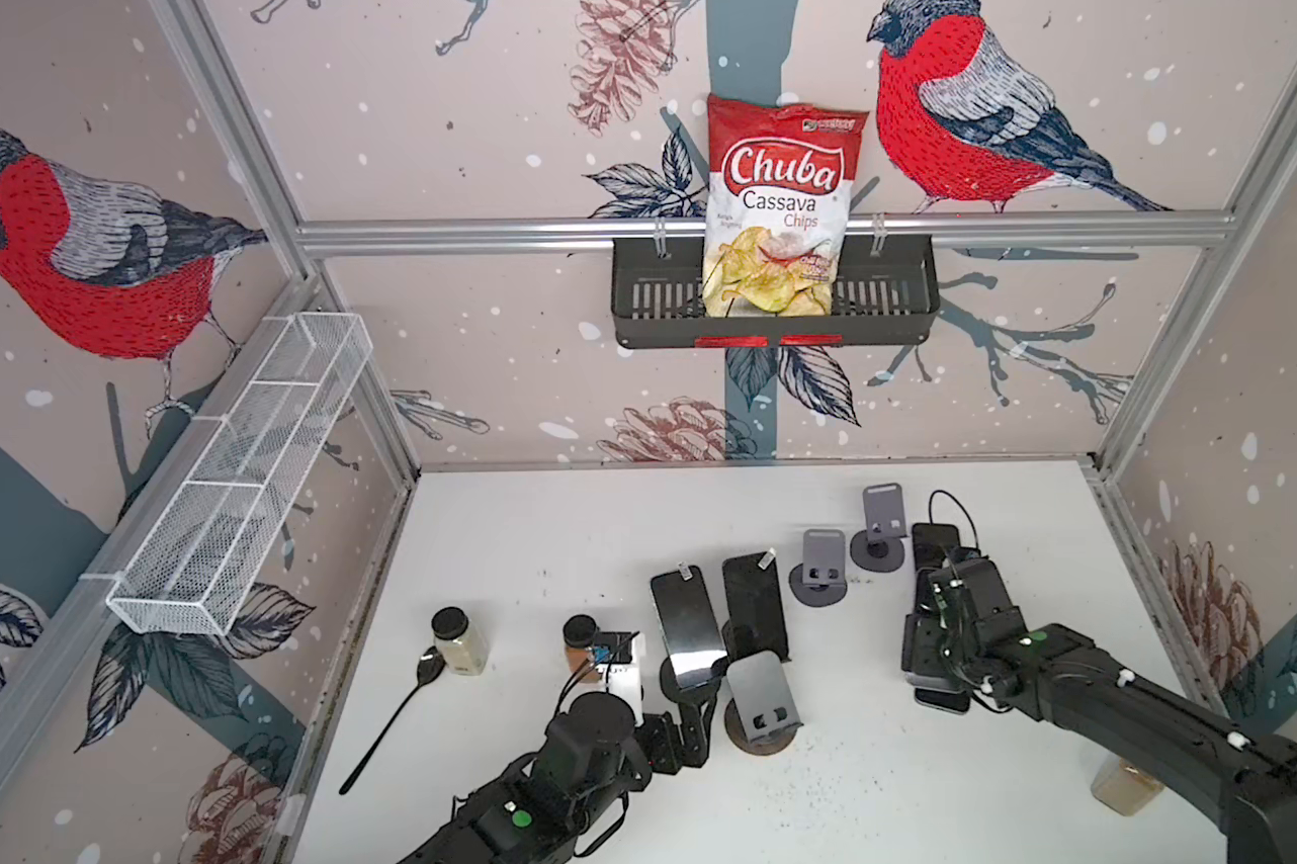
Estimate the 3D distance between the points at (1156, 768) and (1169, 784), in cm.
1.3
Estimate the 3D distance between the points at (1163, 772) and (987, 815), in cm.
38.0
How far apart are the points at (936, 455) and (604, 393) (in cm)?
57.9
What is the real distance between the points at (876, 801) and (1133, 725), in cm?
40.6
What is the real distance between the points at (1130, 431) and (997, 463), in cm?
21.8
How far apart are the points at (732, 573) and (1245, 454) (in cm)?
67.5
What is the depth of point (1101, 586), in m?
1.08
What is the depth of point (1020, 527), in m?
1.16
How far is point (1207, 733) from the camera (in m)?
0.50
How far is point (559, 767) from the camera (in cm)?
59.9
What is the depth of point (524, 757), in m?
0.63
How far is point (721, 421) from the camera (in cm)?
122.6
